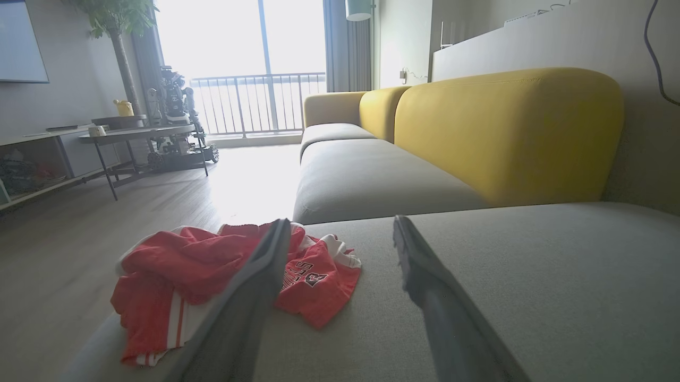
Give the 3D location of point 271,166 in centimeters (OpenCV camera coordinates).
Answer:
(-72.4, -38.0, 269.9)

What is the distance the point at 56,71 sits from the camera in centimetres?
212.5

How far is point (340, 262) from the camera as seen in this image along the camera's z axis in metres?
0.37

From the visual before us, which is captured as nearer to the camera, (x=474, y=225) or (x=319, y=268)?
(x=319, y=268)

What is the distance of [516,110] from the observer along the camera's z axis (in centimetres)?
69.0

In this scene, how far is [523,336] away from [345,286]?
0.20m

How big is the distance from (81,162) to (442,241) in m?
2.73

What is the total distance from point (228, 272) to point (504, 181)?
76.8cm

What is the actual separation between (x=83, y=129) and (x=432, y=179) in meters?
2.63

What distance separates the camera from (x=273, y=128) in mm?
3998

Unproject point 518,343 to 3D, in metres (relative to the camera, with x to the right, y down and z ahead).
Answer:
(0.178, 0.142, 0.255)

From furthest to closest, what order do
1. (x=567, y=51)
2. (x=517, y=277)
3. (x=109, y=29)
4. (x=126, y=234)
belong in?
(x=109, y=29)
(x=126, y=234)
(x=567, y=51)
(x=517, y=277)

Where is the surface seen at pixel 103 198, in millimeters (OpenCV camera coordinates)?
(-1825, -32, 1919)

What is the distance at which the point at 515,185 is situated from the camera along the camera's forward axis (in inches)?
28.79

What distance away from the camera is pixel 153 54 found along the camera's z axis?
3.23m

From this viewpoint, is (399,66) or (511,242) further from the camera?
(399,66)

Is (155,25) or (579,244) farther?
(155,25)

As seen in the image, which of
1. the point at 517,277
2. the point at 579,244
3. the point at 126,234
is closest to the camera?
the point at 517,277

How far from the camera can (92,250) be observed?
1221 millimetres

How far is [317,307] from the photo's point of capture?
0.29 metres

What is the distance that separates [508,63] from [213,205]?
71.13 inches

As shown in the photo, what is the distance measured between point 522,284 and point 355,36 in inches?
156.22

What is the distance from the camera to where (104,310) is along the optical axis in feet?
2.83
